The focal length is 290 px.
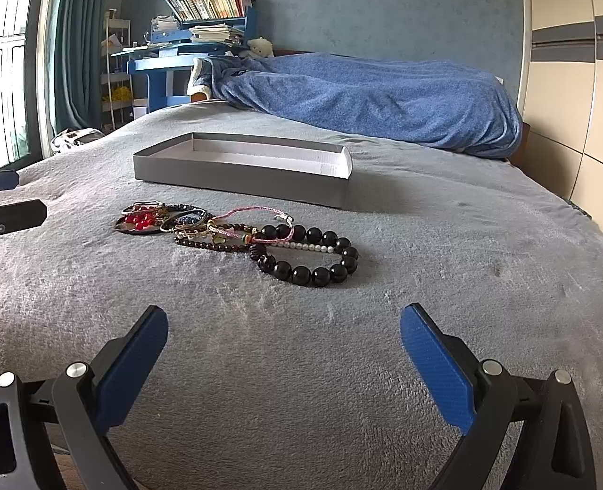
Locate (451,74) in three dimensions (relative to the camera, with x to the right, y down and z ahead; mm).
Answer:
(656, -704, 955)

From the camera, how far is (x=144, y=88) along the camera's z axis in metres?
1.760

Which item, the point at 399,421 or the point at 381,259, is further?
the point at 381,259

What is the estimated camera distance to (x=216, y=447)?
0.098m

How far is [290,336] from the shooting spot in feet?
0.533

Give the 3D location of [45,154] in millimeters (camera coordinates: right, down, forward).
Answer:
(-1816, -620, 1381)

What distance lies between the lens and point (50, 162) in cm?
35.7

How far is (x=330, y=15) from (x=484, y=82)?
1124 millimetres

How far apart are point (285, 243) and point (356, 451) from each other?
0.177m

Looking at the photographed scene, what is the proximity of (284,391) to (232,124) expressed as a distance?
31.27 inches

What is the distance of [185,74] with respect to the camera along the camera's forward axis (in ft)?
5.747

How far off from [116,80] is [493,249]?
246.9cm

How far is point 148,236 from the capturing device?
0.237 meters

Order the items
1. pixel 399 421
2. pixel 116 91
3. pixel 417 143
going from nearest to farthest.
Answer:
pixel 399 421 < pixel 417 143 < pixel 116 91

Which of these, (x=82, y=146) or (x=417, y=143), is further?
(x=417, y=143)

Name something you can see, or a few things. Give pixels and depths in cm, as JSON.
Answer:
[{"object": "blue blanket", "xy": [370, 103], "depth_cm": 96.4}]

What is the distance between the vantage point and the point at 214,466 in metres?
0.090

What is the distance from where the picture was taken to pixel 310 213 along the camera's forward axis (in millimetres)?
318
